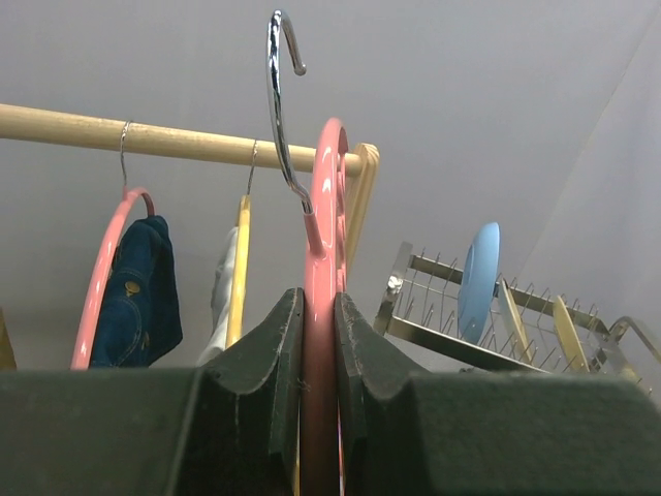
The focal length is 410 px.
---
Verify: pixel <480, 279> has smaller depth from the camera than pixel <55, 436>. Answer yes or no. no
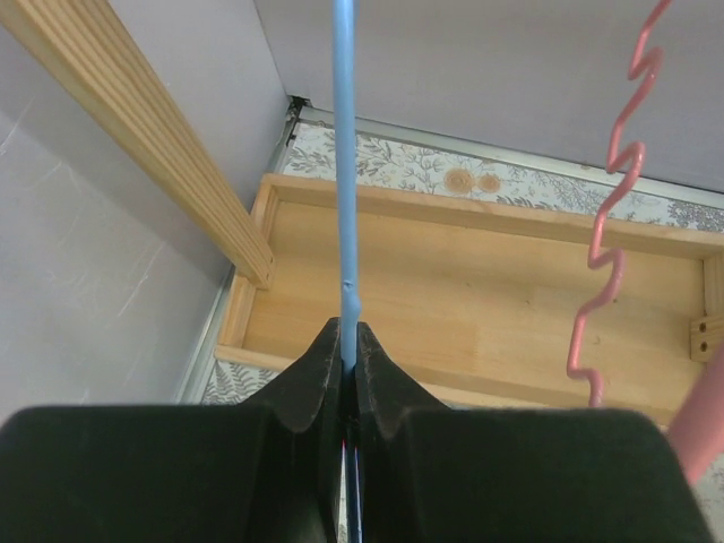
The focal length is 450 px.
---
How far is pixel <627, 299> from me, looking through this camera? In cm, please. approx. 52.9 centimetres
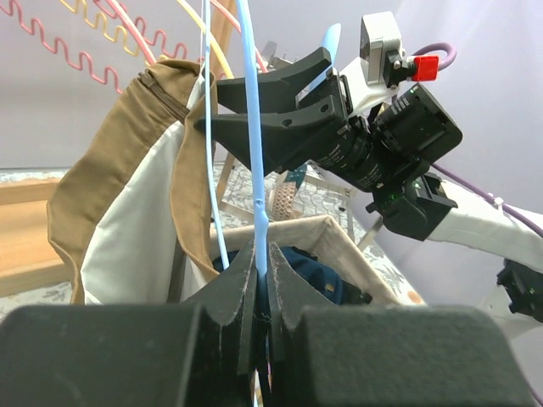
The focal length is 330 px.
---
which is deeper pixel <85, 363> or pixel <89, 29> pixel <89, 29>
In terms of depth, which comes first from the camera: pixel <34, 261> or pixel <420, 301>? pixel <34, 261>
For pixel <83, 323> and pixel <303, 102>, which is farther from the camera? pixel <303, 102>
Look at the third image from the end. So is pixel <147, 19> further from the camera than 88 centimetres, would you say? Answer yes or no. no
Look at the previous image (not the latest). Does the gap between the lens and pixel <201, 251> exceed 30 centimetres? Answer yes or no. yes
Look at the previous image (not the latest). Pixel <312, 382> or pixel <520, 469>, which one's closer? pixel <520, 469>
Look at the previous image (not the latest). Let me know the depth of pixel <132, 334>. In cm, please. approx. 45.5 centimetres
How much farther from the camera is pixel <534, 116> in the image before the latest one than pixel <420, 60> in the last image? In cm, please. 31.5 centimetres
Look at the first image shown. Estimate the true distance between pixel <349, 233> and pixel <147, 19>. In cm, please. approx. 39.5 centimetres
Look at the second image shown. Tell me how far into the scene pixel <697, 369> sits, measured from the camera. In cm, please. approx. 50.0 centimetres
